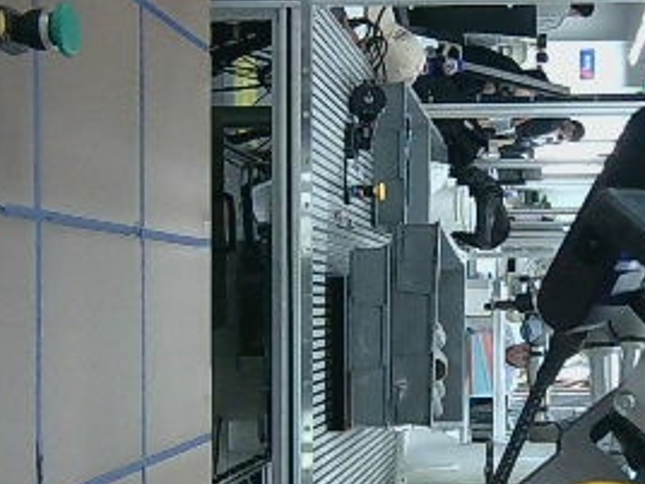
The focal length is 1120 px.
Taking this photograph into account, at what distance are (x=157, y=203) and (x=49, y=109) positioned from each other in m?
0.272

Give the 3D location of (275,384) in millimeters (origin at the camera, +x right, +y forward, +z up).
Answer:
(-83, 2003, -253)

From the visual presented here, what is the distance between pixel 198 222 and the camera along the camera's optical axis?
4.595 ft

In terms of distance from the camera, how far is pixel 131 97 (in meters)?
1.181

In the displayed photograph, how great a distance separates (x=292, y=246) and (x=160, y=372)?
79.1 centimetres

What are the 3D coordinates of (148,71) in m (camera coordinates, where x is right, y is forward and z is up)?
(-0.181, 1.229, 0.179)

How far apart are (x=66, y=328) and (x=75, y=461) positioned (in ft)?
0.396

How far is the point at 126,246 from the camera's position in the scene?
1166 millimetres

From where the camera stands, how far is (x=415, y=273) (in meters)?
2.327

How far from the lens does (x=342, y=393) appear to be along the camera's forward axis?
2.334 metres

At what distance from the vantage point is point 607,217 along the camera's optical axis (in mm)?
320

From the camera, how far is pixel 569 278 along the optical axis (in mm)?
341

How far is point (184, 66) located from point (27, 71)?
1.312 feet

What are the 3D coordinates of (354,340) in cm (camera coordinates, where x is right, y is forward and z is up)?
(6.8, 234.5, -20.7)

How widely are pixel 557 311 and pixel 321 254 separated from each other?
6.009 ft

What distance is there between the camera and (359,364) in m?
2.340

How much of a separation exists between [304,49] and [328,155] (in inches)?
9.54

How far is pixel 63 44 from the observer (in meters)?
0.891
